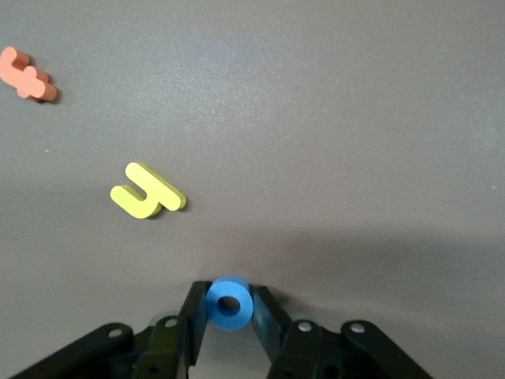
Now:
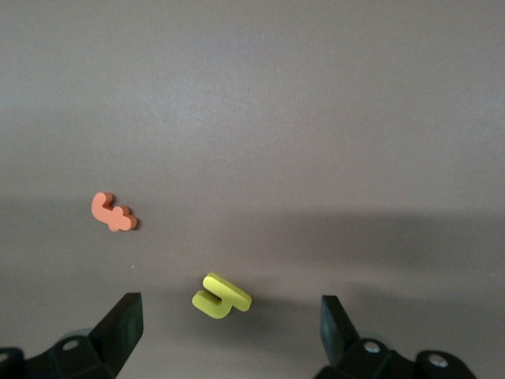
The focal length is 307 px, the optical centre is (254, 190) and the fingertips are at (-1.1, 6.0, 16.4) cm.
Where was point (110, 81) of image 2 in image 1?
out of view
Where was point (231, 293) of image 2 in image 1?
[160, 186]
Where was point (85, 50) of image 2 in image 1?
out of view
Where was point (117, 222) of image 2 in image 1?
[29, 86]
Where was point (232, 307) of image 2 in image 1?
[158, 205]
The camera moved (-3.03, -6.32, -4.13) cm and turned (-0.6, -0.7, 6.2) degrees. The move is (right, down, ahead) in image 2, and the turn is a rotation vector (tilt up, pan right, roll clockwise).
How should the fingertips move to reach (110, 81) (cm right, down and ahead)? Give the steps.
In image 1: out of view, so can't triangulate
Depth ~ 20.0 cm
Right of the camera ~ -9.5 cm
Down from the camera ~ -7.2 cm
From the fingertips = (right, down, depth) - fingertips = (-9.5, -7.2, 20.0) - (-1.1, 6.0, 16.4) = (-8.4, -13.2, 3.6) cm
Would the fingertips close on that exact spot? no
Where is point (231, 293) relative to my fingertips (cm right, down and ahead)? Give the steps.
In image 1: (160, 186)
Lens distortion: small
Corrected for the turn = (160, 186) rotated by (0.6, 0.7, -6.2) degrees = (164, 193)
Shift in y = 193 - 293 = -100 px
Pixels from centre = 193 - 190 = 3 px
Depth = (focal length * move down - pixels from centre * move ahead) / shift = (307 * (-6.32) - 3 * (-4.13)) / (-100) = (-1940.24 - (-12.39)) / (-100) = -1927.85 / (-100) = 19.3 cm
Right of the camera = (x - centre x) * depth / focal length = (231 - 254) * 19.3 / 307 = -1.4 cm
Down from the camera = (y - centre y) * depth / focal length = (293 - 190) * 19.3 / 307 = 6.5 cm
From the fingertips = (right, down, depth) - fingertips = (-1.4, 6.5, 19.3) - (-1.1, 6.0, 16.4) = (-0.3, 0.5, 2.9) cm
Would the fingertips close on that exact spot? no
